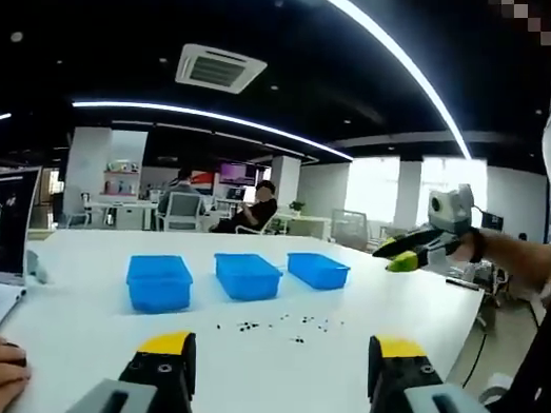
- The spot at (425,340) or the spot at (295,376): which one is nearer the camera?
- the spot at (295,376)
- Give me the range from the camera to the spot at (237,337). (in m)
- approx. 0.28 m
- Range to the spot at (447,126)? (in m)
- approx. 2.33 m
- Depth to the spot at (184,204), please. (in m)
- approx. 2.64 m
- How much farther from the camera is the spot at (125,168) than the spot at (111,102)? (in m)
- approx. 0.59 m
- How far is the spot at (425,340) away from the spot at (295,376)? (in m)
- approx. 0.26 m
- Distance from the spot at (237,337) to the spot at (125,168)? (in m)
- approx. 4.09 m
